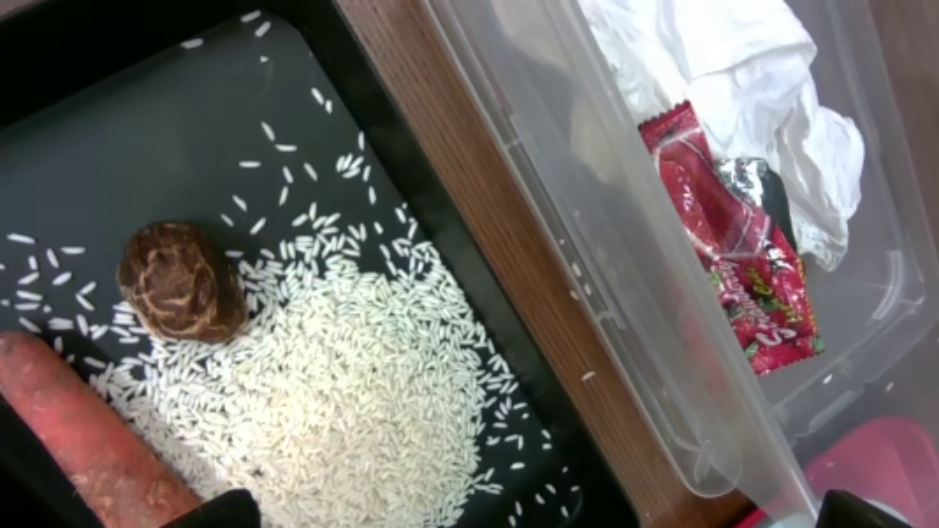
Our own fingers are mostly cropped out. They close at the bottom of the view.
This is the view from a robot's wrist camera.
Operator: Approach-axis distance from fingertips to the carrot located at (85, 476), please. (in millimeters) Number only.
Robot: 76
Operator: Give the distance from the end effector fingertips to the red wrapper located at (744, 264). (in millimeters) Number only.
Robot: 177
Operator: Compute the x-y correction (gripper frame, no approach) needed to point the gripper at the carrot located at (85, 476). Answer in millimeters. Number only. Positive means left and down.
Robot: (153, 59)
